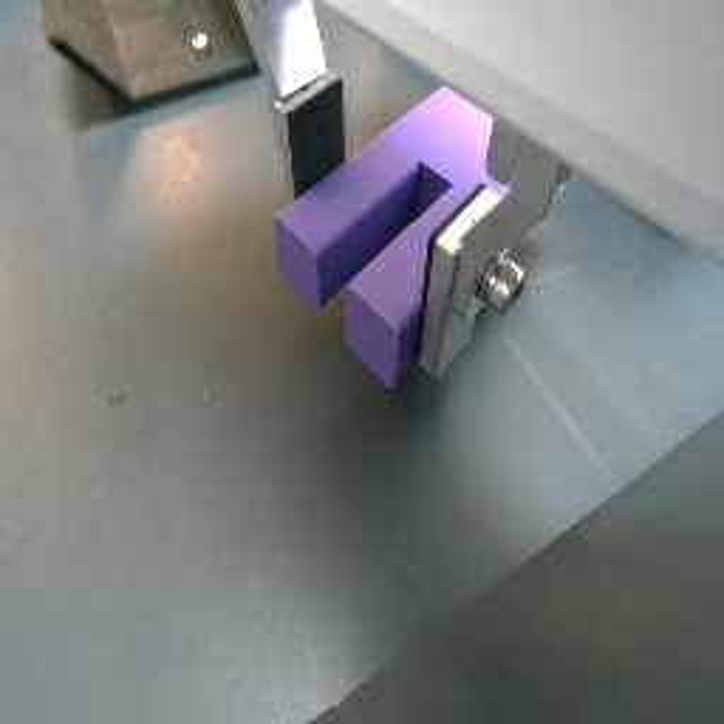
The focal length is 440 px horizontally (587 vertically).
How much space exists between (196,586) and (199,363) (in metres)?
0.061

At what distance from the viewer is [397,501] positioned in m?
0.133

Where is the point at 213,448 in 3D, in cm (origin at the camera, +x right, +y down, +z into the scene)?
(-4.6, 2.1, 14.3)

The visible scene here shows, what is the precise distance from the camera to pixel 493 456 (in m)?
0.141

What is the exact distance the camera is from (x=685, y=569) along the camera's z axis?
0.092 meters

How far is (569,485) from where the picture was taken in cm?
13.5

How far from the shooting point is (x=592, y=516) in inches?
5.00

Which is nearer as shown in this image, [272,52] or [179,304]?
[272,52]

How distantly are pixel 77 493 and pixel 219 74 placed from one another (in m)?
0.196

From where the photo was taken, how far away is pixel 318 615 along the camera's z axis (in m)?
0.118

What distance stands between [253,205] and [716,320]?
0.638 ft

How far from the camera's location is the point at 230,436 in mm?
145

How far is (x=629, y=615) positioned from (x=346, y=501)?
7.4cm

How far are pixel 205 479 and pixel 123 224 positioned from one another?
0.112 m

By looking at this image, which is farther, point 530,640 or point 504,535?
point 504,535

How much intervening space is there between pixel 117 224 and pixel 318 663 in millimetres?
167

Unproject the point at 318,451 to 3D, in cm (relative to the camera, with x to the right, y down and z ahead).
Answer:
(-1.1, 2.2, 14.2)

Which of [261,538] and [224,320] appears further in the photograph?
[224,320]

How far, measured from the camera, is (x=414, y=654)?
0.111 meters

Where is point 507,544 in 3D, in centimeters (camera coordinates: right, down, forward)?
(4.4, 4.0, 12.7)

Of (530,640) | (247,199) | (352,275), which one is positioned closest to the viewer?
(530,640)

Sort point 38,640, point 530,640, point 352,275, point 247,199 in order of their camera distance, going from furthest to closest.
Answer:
point 247,199 > point 352,275 > point 38,640 > point 530,640

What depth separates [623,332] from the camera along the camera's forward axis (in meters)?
0.165
